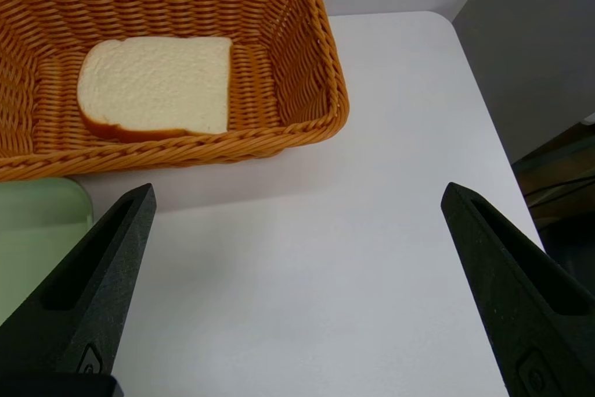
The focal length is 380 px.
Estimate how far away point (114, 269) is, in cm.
8.7
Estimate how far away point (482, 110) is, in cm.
40.2
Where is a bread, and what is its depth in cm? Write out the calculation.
Location: (152, 90)
Edge pixels: (77, 89), (228, 89)
Size in the image = 228 - 77 = 151 px
Real size ≈ 13.0 cm
Distance from the camera = focal length · real size / size in the image = 380 · 13.0 / 151 = 32.7 cm
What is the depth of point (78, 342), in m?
0.069
